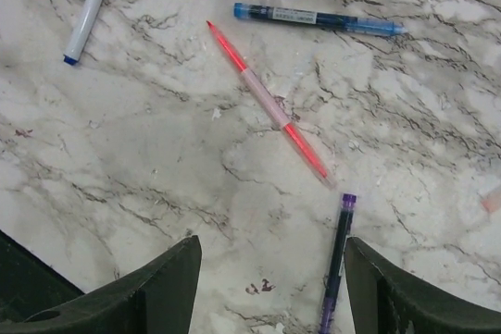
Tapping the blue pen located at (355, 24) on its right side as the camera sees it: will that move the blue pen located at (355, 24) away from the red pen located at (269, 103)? no
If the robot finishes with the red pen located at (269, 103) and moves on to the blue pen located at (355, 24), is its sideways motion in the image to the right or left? right
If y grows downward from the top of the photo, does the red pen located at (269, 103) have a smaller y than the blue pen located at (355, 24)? no
